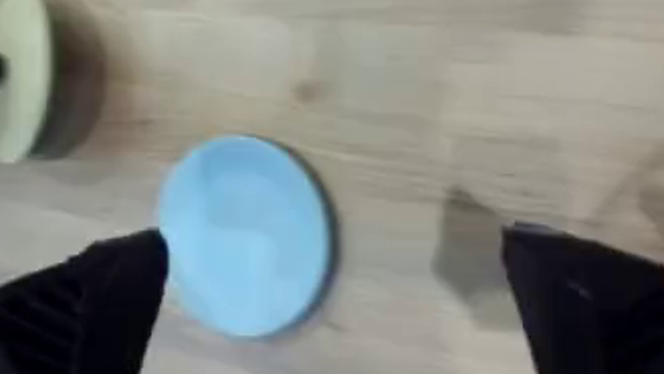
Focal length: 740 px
**Question:** What is the distance between the camera and the light blue plate at 247,235?
**Answer:** 0.423 m, roughly.

**Question:** From the light blue plate at 247,235, how far is the point at 386,134?
**Answer:** Approximately 0.101 m.

**Question:** Which object, the point at 424,324 or the point at 3,225, has more distance to the camera?
**Answer:** Looks like the point at 3,225.

**Question:** distance camera the point at 523,35
**Answer:** Close to 0.358 m.

